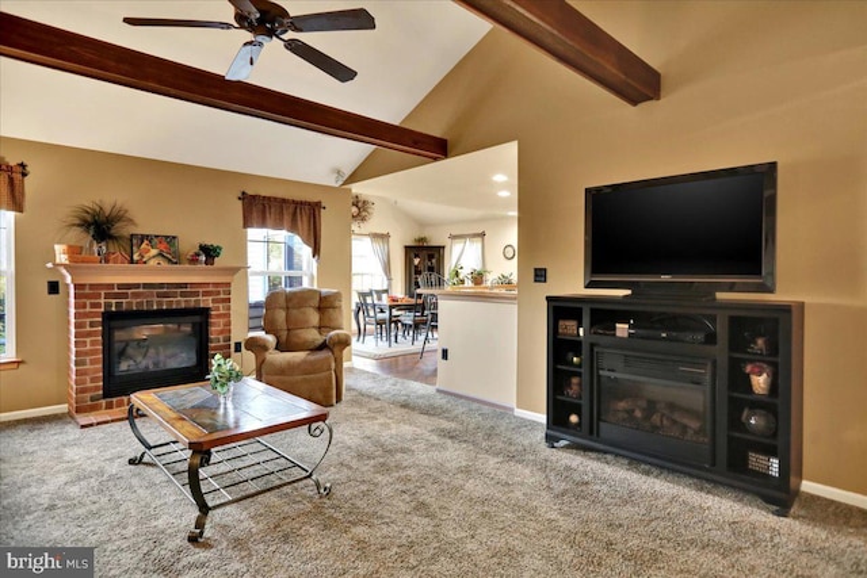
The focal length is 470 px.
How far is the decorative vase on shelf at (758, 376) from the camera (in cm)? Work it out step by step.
Opposite edges: (758, 361), (758, 395)
Actual span ≈ 17.2 cm
Span in the image = 395 - 361 = 34 px
Distance = focal length · actual span / span in the image = 470 · 17.2 / 34 = 237.8 cm
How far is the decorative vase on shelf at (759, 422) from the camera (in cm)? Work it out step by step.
Opposite edges: (741, 421), (776, 421)
Actual span ≈ 18.3 cm
Span in the image = 776 - 741 = 35 px
Distance = focal length · actual span / span in the image = 470 · 18.3 / 35 = 245.7 cm
